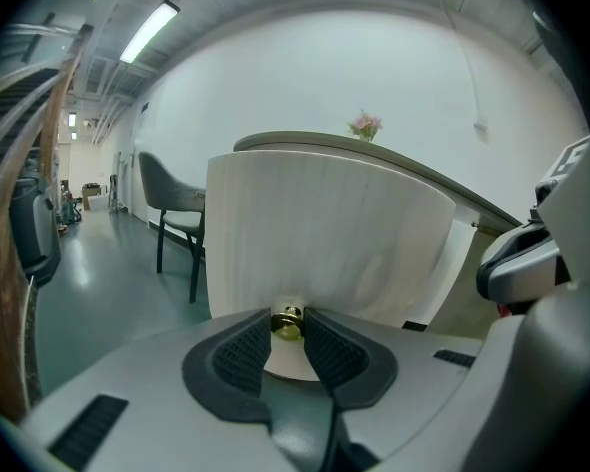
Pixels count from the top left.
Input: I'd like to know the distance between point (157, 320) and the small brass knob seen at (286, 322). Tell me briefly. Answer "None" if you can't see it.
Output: 94.7 cm
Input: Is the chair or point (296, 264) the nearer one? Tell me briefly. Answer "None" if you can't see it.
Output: I'd say point (296, 264).
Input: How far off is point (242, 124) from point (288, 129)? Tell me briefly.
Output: My estimate is 37.7 cm.
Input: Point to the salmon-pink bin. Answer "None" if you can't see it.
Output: None
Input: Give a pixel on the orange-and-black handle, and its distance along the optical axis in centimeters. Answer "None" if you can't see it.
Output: None
